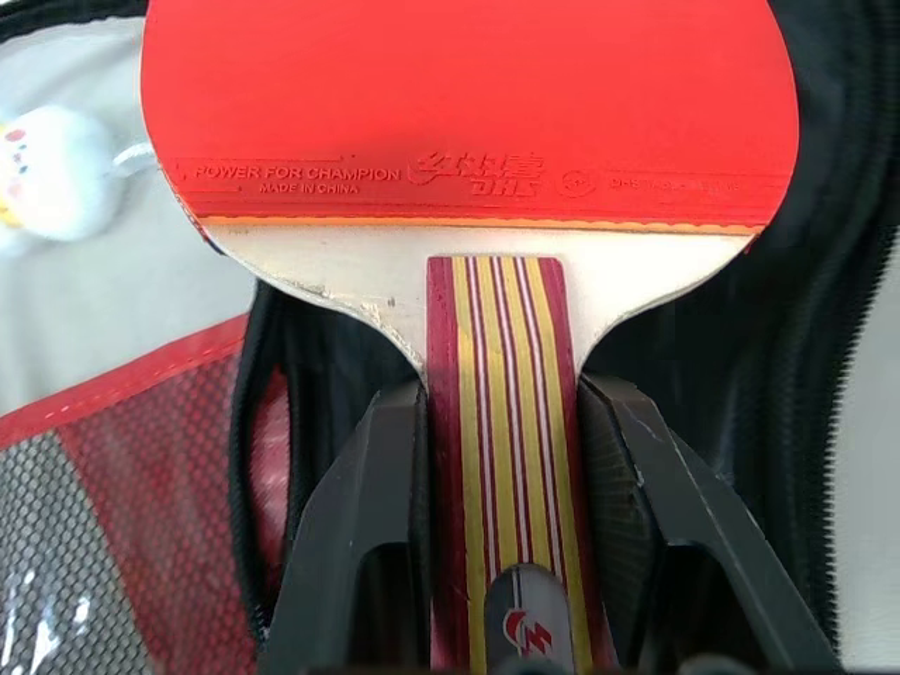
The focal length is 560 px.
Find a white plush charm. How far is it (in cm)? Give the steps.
Position in the image: (61, 183)
Edge pixels: (61, 107), (61, 241)
Span in the image = 241 − 107 = 134 px
True span ≈ 5.4 cm
Distance from the camera = focal length × true span ÷ span in the image = 560 × 5.4 ÷ 134 = 22.6 cm
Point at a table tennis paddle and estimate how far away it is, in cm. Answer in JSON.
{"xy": [488, 179], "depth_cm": 10.4}
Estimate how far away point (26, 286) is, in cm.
24.1
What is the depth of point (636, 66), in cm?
10.7
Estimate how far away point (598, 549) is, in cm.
7.6
